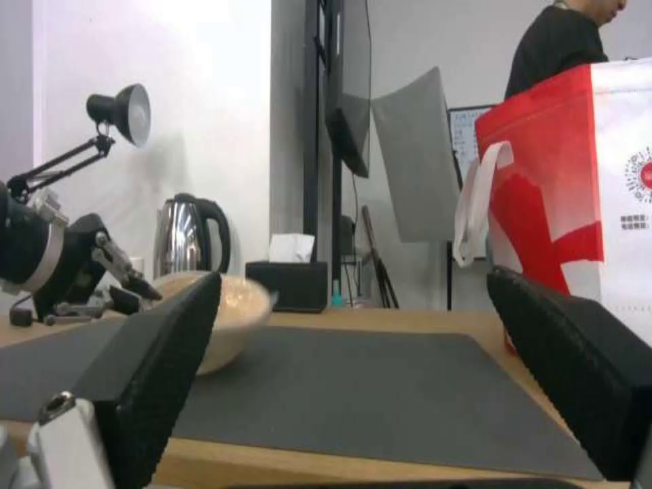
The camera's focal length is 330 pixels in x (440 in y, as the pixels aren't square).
Estimate the true distance between point (100, 77) and point (420, 463).
=> 49.2 in
So is point (100, 77) further from the camera than 30 in, would you say? Reply YES or NO.
=> YES
Is point (15, 187) less than 60 in from the camera? Reply YES or NO.
=> YES
What depth does the camera see point (388, 40) at?
=> 117.7 in
Pick the nearer of point (420, 463) and point (104, 328).
=> point (420, 463)
